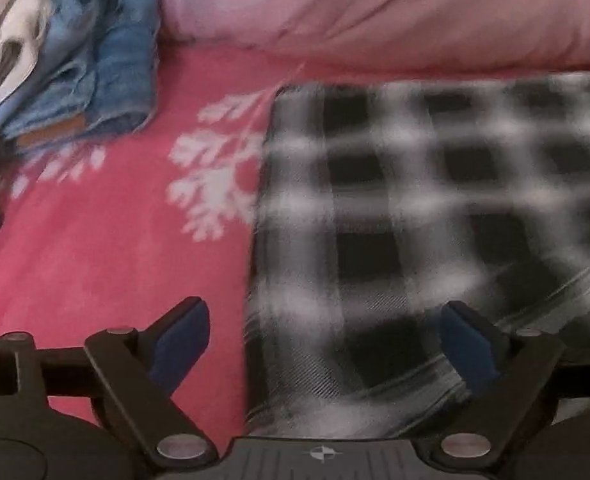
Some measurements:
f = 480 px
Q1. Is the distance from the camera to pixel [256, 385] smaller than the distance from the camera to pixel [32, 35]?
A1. Yes.

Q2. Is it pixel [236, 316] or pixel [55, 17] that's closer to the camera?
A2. Pixel [236, 316] is nearer the lens.

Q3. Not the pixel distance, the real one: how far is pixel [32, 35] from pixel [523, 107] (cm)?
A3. About 30.1 centimeters.

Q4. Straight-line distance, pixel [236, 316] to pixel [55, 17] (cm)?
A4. Roughly 20.5 centimeters in a straight line.

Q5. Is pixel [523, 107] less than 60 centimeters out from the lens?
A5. Yes.

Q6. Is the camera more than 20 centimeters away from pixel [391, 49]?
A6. Yes.

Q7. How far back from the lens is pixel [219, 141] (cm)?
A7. I'd estimate 29.6 centimeters.

